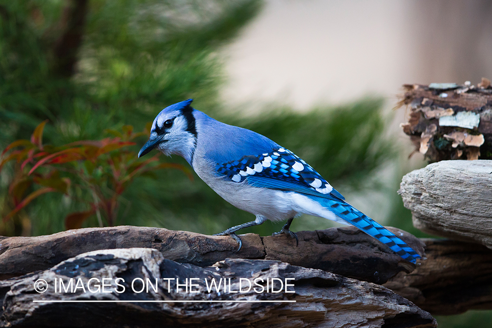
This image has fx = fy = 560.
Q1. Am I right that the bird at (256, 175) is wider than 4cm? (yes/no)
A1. Yes

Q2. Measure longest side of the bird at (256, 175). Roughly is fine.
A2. About 26cm

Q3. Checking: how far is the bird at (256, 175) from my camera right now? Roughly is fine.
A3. About 48cm

